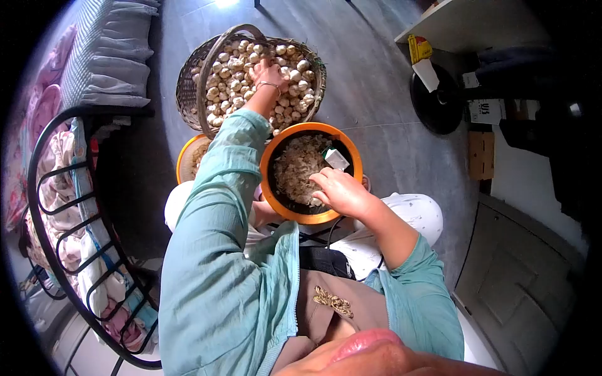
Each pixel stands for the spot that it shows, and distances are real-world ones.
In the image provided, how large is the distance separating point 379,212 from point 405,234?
7.1cm

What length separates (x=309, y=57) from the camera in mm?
477

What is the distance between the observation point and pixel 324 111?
682 millimetres

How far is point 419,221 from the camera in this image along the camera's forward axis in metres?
0.358

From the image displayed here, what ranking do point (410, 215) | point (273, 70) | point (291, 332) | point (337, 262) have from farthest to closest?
1. point (273, 70)
2. point (337, 262)
3. point (410, 215)
4. point (291, 332)

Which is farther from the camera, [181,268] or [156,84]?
[156,84]

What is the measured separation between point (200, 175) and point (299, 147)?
1.153 ft

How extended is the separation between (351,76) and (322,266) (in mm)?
681

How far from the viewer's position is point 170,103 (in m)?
0.652

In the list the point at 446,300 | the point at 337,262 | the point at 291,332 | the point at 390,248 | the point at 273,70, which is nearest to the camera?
the point at 291,332

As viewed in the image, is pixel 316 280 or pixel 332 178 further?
pixel 332 178

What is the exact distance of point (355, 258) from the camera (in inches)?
16.97

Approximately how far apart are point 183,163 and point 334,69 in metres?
0.676

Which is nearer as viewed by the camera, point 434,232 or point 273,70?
point 434,232

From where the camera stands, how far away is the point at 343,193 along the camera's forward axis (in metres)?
0.352

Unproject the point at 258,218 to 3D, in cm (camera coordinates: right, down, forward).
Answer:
(-12.3, 7.3, 56.4)

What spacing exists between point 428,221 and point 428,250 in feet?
0.226

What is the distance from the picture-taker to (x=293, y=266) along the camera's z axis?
0.788ft

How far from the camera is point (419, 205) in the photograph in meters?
0.374

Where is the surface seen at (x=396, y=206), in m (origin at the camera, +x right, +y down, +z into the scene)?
(0.223, 0.028, 0.405)

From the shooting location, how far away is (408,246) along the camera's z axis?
1.059 feet

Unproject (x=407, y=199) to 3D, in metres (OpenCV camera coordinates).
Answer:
(0.252, 0.013, 0.403)

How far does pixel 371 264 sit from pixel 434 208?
0.195 metres
